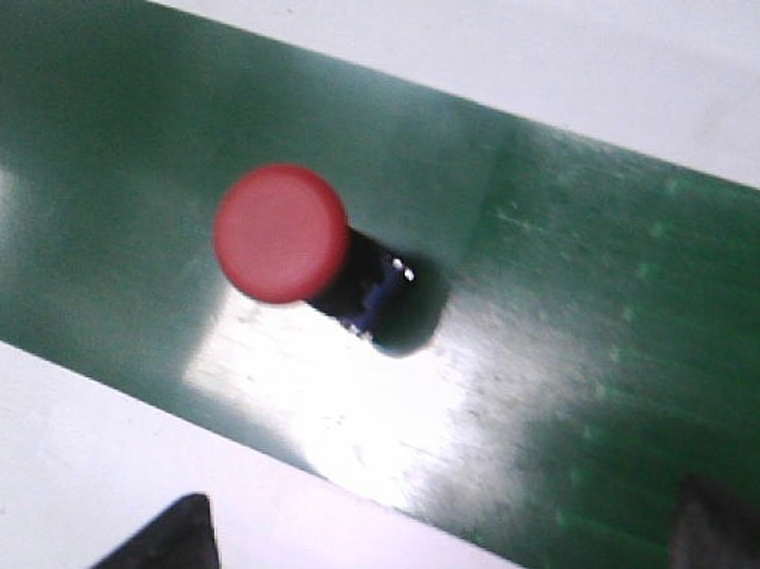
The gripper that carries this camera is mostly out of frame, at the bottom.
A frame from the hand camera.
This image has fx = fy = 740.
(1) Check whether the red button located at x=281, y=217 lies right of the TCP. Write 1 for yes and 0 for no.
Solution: 0
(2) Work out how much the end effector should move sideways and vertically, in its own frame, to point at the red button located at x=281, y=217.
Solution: left by 4.2 centimetres and up by 3.5 centimetres
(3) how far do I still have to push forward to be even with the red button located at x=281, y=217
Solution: 8.4 centimetres
